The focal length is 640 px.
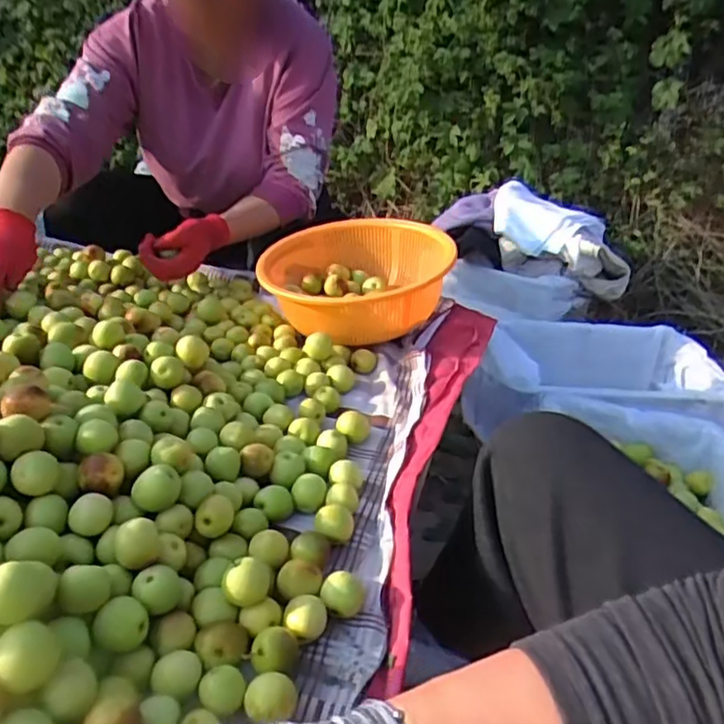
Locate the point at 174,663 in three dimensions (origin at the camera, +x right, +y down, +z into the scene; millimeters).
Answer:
(-123, 198, 424)

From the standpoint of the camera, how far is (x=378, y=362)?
0.81 m

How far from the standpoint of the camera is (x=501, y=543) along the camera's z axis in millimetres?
549

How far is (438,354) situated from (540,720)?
1.823ft

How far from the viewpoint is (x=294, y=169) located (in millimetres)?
1045

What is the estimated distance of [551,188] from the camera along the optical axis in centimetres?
199.1

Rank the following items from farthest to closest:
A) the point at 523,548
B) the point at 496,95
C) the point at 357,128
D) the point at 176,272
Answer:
the point at 357,128 > the point at 496,95 > the point at 176,272 > the point at 523,548

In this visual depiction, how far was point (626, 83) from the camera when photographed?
204.8 cm

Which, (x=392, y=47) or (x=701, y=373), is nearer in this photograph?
(x=701, y=373)

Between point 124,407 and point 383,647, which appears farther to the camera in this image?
point 124,407

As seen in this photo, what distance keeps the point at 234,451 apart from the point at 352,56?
6.439 feet

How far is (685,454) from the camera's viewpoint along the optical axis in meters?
1.00

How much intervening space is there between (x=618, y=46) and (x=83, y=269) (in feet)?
6.06

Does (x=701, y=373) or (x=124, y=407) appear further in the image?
(x=701, y=373)

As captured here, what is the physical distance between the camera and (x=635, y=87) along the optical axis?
205.9 centimetres

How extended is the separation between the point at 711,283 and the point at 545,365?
3.469ft

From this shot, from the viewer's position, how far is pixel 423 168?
2.20 metres

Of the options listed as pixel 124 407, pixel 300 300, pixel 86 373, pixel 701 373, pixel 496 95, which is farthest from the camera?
pixel 496 95

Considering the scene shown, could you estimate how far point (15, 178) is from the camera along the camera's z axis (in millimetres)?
865

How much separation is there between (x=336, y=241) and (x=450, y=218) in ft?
2.62

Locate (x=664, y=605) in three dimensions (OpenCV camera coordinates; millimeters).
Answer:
(156, 125, 332)

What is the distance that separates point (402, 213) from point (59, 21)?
141.2 cm

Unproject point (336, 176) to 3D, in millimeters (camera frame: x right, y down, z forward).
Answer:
(-91, -673, 2338)
